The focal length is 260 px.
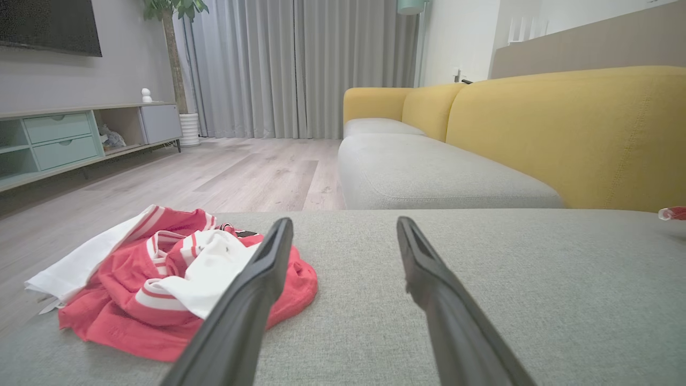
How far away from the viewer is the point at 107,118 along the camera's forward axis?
2120mm

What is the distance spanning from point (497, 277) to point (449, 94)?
1.670 metres

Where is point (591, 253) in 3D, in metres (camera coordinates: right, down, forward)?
(0.324, 0.063, 0.329)

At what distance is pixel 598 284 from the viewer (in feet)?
0.892

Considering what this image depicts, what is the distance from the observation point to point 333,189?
171.8 cm

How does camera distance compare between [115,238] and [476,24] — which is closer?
[115,238]

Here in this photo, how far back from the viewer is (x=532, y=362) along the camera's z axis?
197mm

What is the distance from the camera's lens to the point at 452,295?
2.73 inches

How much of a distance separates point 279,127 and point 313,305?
12.227 ft

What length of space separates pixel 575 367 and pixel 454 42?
8.832ft

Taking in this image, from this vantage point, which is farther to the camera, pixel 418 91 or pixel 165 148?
pixel 165 148

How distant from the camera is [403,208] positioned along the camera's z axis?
65.3cm

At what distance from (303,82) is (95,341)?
3.740m

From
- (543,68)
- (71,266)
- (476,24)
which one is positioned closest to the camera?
(71,266)

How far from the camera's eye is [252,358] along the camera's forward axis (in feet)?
0.211

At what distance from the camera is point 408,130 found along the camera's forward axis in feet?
6.404

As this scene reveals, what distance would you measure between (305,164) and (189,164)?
99.2 cm

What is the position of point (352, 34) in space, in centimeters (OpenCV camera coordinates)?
(11.8, -217.5, 329.2)

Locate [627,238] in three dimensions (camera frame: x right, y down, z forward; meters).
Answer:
(0.429, 0.051, 0.374)

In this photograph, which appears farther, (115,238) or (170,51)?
(170,51)

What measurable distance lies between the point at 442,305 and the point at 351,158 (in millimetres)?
1094

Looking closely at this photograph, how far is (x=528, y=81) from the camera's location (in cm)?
98.9

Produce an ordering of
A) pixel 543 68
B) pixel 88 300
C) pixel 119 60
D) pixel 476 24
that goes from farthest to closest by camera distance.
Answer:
pixel 119 60
pixel 476 24
pixel 543 68
pixel 88 300
